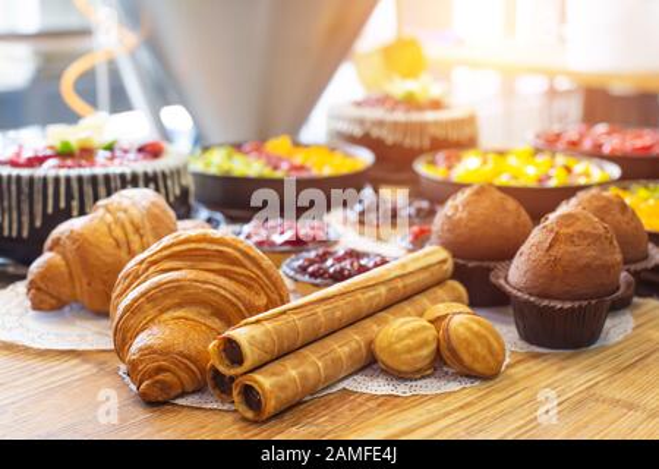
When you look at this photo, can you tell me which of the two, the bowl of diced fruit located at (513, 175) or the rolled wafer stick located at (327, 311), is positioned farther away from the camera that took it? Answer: The bowl of diced fruit.
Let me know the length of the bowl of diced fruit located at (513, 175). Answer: 187 mm.
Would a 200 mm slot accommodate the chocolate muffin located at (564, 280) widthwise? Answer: Yes.
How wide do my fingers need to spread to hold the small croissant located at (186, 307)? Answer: 73 mm.
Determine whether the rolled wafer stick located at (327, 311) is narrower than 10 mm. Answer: No.
